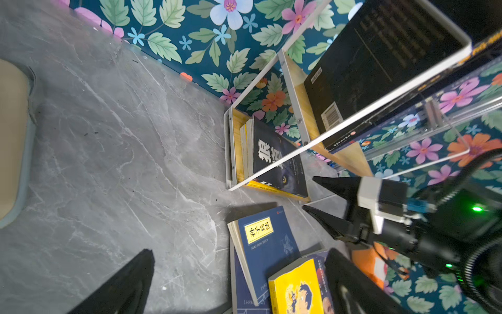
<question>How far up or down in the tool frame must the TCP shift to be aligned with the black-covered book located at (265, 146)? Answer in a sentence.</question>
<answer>For the arm to point straight at the black-covered book located at (265, 146), its up/down shift in the gripper's own frame is 3.1 inches down.</answer>
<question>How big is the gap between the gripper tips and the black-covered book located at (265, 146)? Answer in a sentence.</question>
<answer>Measured from the fingertips, the black-covered book located at (265, 146) is 13.6 inches away.</answer>
